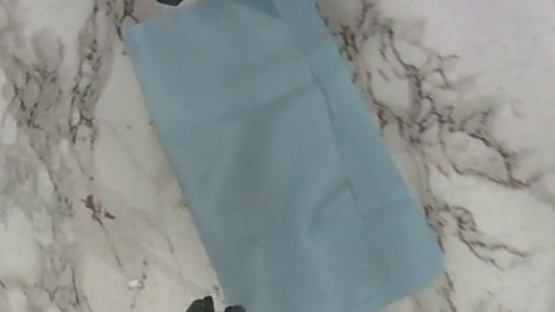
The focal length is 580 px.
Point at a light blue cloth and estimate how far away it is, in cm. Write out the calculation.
Location: (316, 235)
Opposite edges: (187, 201), (368, 113)
Apparent size = sqrt((368 - 187)^2 + (201 - 113)^2) = 201 px
Actual size ≈ 7.3 cm
Depth = focal length * actual size / apparent size = 580 * 7.3 / 201 = 21.1 cm
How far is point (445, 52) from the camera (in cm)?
21.0
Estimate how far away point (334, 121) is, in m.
0.21
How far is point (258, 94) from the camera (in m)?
0.22
